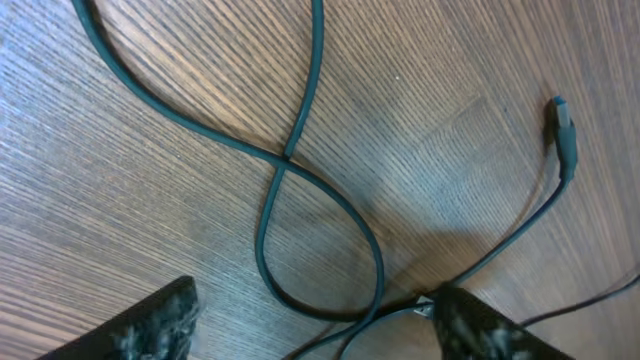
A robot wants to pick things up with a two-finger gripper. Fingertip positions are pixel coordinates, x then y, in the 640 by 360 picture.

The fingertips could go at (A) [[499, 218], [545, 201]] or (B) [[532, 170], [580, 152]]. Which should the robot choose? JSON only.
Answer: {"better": "B", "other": "misses"}

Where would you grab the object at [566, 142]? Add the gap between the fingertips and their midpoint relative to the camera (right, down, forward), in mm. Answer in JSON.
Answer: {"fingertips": [[532, 169], [581, 150]], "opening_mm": 33, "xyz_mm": [139, -12, 190]}

